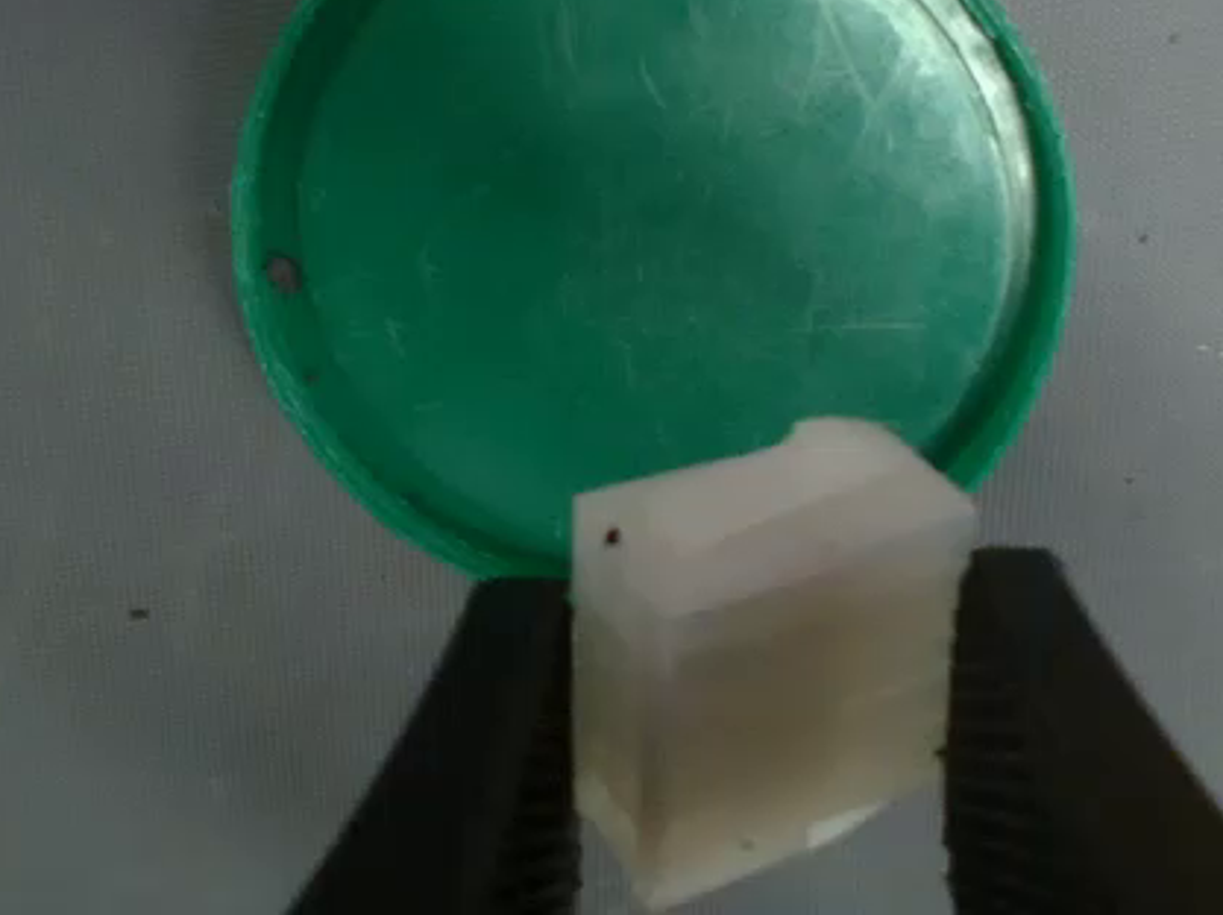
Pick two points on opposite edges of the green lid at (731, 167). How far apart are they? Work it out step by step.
Real span ≈ 8.7 cm
Edges: (237, 273), (1046, 100)
Apparent span = sqrt((1046 - 237)^2 + (273 - 100)^2) = 827 px
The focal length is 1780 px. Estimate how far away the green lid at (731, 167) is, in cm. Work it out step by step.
Distance from the camera = focal length * real span / apparent span = 1780 * 8.7 / 827 = 18.7 cm
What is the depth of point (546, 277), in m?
0.192
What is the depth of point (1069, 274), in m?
0.190
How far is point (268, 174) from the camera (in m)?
0.187
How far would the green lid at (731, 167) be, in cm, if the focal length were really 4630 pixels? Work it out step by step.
Distance from the camera = focal length * real span / apparent span = 4630 * 8.7 / 827 = 48.7 cm
